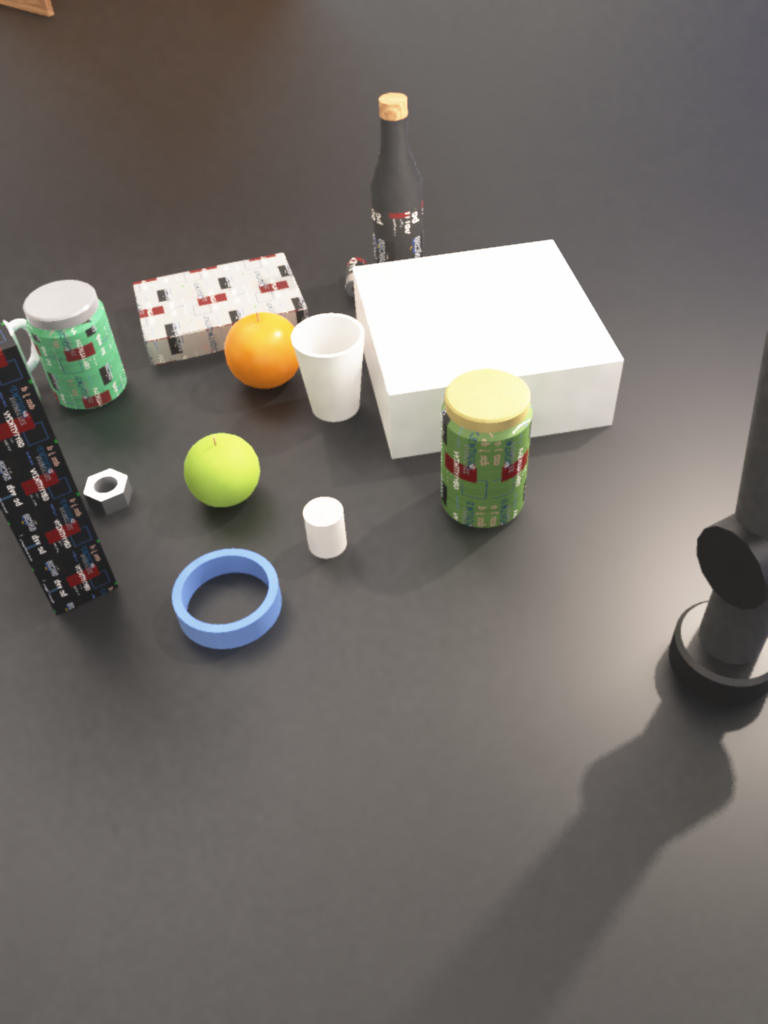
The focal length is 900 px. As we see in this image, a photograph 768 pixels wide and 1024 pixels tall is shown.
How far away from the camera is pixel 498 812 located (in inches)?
25.67

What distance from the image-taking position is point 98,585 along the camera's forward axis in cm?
79.8

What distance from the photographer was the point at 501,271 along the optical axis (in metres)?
0.984

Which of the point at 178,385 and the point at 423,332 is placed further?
the point at 178,385

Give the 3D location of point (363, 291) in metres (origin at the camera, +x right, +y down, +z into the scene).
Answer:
(-0.022, -0.238, 0.970)

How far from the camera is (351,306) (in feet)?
3.611

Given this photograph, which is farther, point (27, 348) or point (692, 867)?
point (27, 348)

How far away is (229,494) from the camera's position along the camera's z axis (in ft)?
2.754

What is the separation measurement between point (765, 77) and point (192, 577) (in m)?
1.332

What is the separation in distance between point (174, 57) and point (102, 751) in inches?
56.96

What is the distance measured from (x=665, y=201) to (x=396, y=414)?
62.5cm

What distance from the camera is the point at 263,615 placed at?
2.479 ft

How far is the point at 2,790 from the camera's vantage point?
68.2 cm

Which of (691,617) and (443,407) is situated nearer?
(691,617)

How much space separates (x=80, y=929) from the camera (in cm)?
60.9

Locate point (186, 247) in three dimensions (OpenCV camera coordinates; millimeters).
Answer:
(-267, -358, 1214)

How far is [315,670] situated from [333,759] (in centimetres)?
8.3
